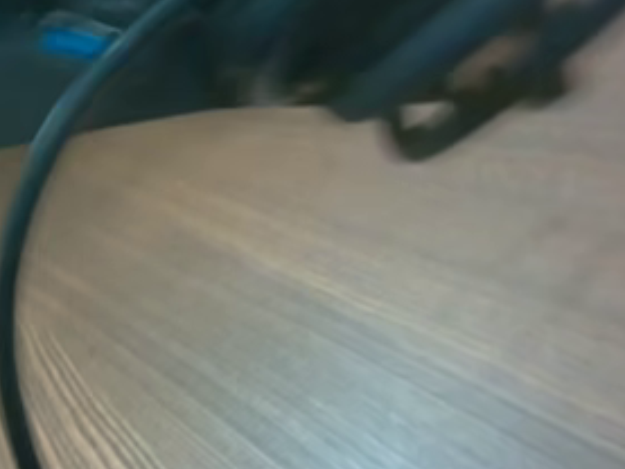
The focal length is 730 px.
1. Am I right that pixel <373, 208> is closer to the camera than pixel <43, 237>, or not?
yes
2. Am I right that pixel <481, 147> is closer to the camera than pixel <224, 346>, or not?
no
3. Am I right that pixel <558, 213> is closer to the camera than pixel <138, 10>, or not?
no
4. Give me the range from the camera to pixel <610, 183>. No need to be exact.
39 cm
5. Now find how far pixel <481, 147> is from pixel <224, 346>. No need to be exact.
19 cm
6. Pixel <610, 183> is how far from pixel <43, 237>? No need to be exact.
43 cm
